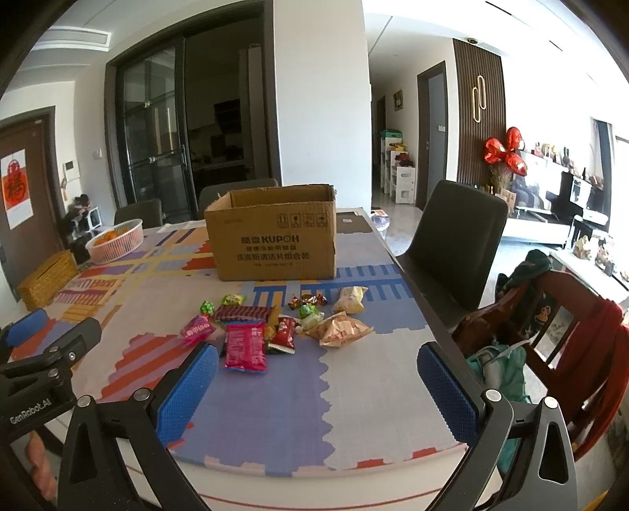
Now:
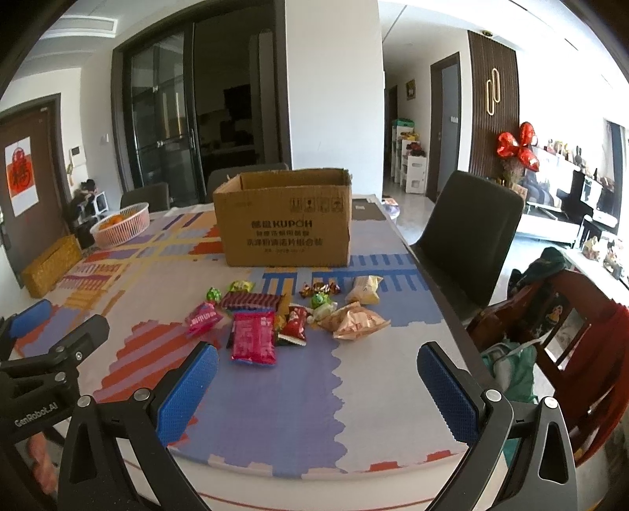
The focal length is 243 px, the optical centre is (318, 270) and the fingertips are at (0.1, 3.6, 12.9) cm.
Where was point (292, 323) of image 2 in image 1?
[281, 332]
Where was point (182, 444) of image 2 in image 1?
[178, 447]
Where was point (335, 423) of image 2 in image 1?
[323, 424]
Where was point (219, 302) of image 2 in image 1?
[213, 314]
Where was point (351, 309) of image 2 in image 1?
[336, 318]
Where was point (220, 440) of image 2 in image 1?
[215, 442]
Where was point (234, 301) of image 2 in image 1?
[227, 314]
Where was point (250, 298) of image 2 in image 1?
[241, 311]
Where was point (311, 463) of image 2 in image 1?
[301, 462]
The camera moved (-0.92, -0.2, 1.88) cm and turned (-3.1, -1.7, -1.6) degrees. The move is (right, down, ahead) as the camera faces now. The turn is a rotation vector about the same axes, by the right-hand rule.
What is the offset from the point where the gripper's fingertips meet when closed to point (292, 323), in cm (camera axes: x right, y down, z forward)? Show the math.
Match in image 1: (281, 332)
Lens distortion: small
With the camera's turn undone = (281, 332) rotated by (3.1, 1.7, 1.6) degrees = (287, 317)
Parallax in y = 317 − 323 = -6 px, too small to triangulate
Depth ≈ 29.1 cm
Right of the camera = (x − centre x) × depth / focal length = (292 − 318) × 29.1 / 243 = -3.1 cm
Down from the camera = (y − centre y) × depth / focal length = (323 − 270) × 29.1 / 243 = 6.3 cm
Offset = (right, down, depth) − fingertips = (-3.1, 6.3, 29.1) − (0.1, 3.6, 12.9) = (-3.2, 2.7, 16.2) cm
Between the fingers? no
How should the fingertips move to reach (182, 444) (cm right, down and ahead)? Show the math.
Match in image 1: (178, 447)
Lens distortion: too large to triangulate
Depth ≈ 16.8 cm
Right of the camera ≈ -13.7 cm
Down from the camera ≈ 17.5 cm
Offset = (right, down, depth) − fingertips = (-13.7, 17.5, 16.8) − (0.1, 3.6, 12.9) = (-13.8, 13.9, 3.9) cm
Between the fingers? no
